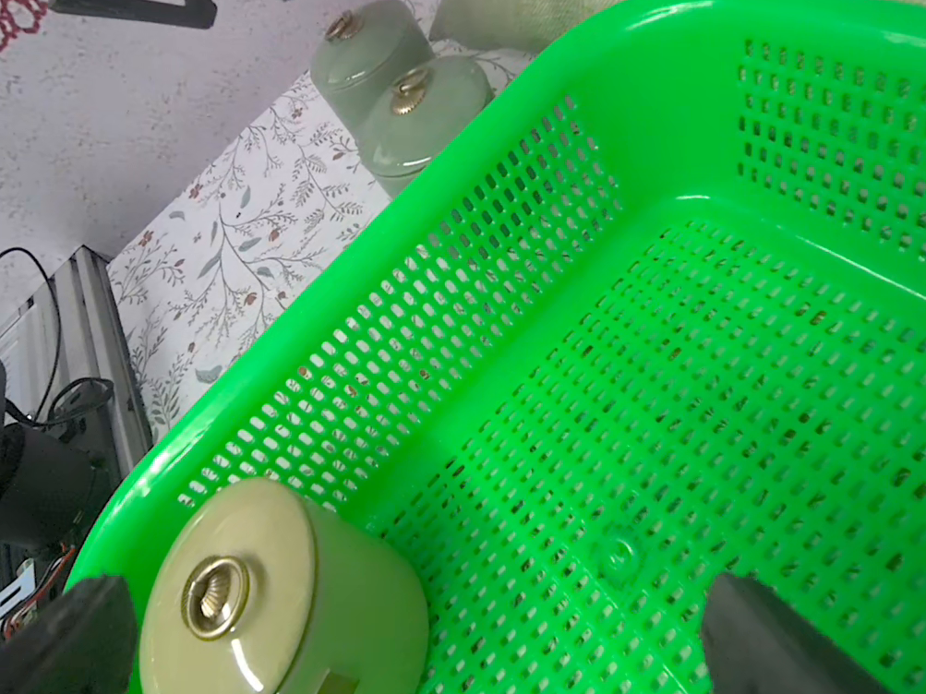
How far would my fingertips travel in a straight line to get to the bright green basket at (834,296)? 24.7 cm
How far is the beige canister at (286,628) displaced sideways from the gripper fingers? left by 4.3 cm
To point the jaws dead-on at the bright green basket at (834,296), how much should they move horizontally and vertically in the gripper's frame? right by 17.5 cm, down by 4.1 cm
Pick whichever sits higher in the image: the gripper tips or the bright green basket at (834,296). the bright green basket at (834,296)
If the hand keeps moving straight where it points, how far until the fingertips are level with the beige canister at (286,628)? 6.7 cm
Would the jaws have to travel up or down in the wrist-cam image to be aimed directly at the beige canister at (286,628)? down
